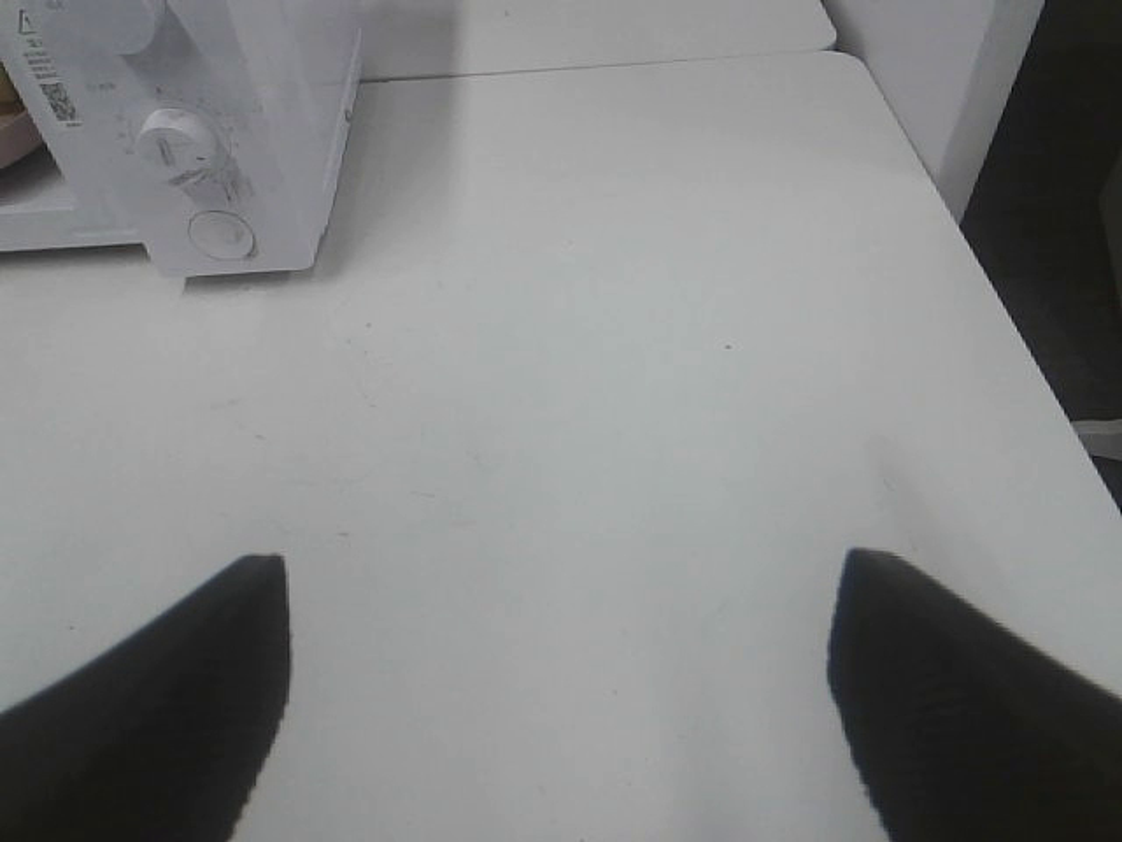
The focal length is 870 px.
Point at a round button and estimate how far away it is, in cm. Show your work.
Pixel: (223, 235)
Opposite edges: (190, 235), (253, 235)
Span in the image = 253 - 190 = 63 px
Physical span: about 3.6 cm
Depth = focal length * physical span / span in the image = 870 * 3.6 / 63 = 49.7 cm
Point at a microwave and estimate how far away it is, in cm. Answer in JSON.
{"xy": [188, 121], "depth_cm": 44.2}
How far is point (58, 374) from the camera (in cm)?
50.2
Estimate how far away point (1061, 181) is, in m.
1.780
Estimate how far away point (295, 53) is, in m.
0.509
